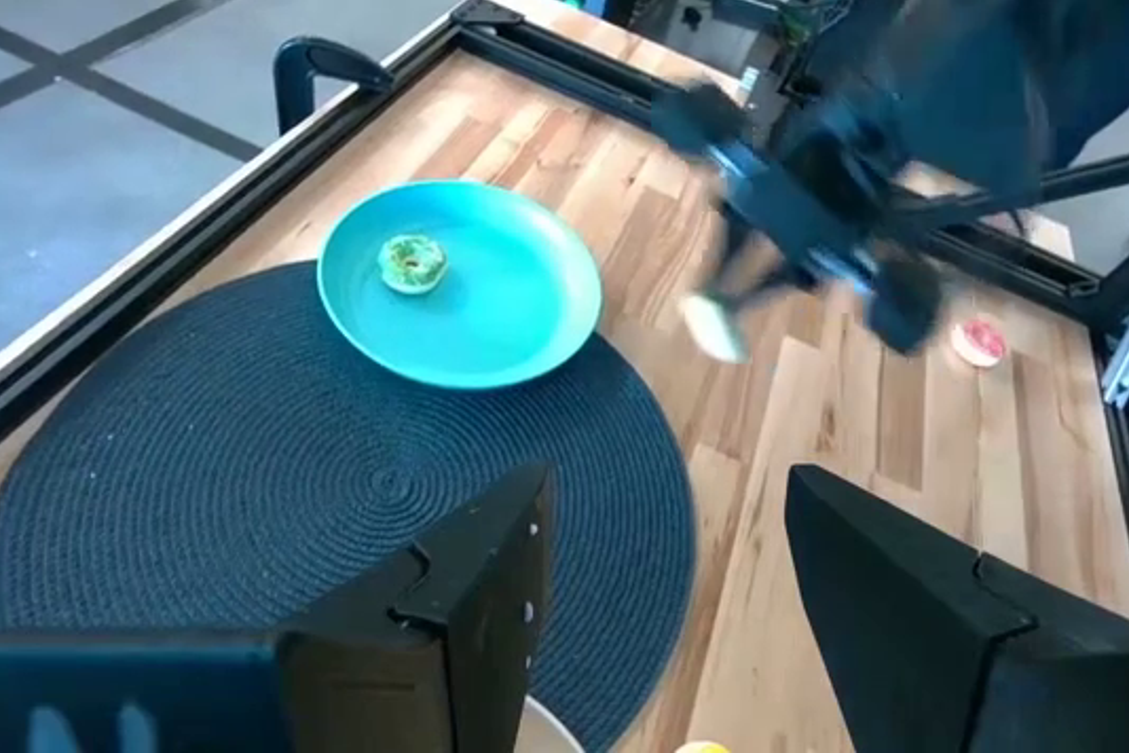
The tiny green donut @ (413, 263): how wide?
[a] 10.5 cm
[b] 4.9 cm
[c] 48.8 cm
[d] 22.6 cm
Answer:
b
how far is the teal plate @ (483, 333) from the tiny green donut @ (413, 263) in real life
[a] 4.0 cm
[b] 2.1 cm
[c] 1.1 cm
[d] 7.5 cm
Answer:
d
